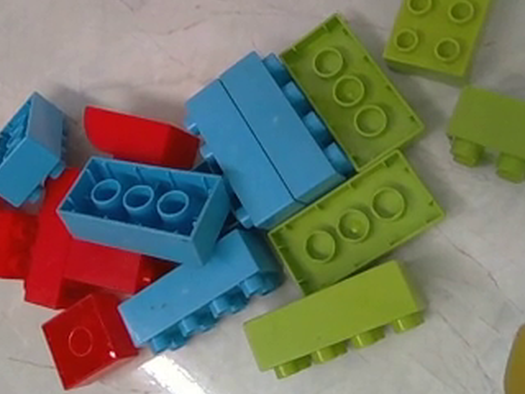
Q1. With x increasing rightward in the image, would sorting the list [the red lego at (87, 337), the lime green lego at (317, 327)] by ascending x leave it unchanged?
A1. Yes

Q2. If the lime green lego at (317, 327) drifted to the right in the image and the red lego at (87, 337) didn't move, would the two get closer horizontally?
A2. No

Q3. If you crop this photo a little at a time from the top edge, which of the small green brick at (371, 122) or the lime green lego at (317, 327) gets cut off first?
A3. The small green brick

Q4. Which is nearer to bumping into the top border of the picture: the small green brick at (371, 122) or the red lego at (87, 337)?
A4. The small green brick

